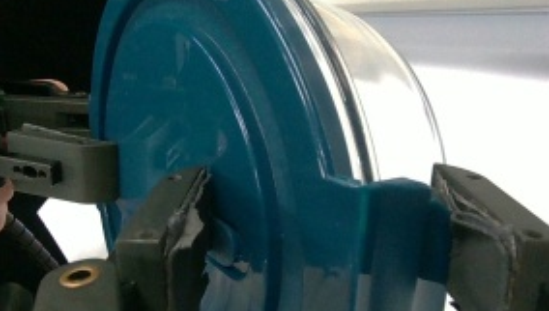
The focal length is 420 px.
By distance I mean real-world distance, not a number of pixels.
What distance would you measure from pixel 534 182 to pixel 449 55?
10.3 centimetres

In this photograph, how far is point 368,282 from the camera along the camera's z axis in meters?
0.069

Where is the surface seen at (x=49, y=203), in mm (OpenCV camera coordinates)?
(-239, 52, 448)

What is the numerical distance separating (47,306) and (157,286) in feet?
0.051

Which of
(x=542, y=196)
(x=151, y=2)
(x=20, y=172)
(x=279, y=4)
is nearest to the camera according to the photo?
(x=279, y=4)

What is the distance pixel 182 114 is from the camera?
11.6 centimetres

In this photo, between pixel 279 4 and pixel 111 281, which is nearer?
pixel 111 281

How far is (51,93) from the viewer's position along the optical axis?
9.29 inches

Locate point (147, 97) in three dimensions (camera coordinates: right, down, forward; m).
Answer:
(-0.042, -0.019, 0.142)

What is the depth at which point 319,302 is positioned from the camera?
0.257 ft

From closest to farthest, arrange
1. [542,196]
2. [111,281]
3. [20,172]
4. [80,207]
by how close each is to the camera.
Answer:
[111,281] → [20,172] → [542,196] → [80,207]

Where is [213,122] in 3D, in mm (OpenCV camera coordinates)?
(-14, -8, 99)

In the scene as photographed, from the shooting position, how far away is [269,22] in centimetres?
8.3

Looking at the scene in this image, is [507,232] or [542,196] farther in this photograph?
[542,196]

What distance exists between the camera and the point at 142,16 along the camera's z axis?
0.140m

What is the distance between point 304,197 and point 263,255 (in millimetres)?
17

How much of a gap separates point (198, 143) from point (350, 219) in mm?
51

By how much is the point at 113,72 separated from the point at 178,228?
0.117 m

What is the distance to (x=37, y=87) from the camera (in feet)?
0.776

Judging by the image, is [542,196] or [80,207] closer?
[542,196]

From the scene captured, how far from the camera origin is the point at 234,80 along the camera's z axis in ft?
0.304

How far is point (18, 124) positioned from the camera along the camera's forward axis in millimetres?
213

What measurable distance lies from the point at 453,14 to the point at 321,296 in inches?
9.84
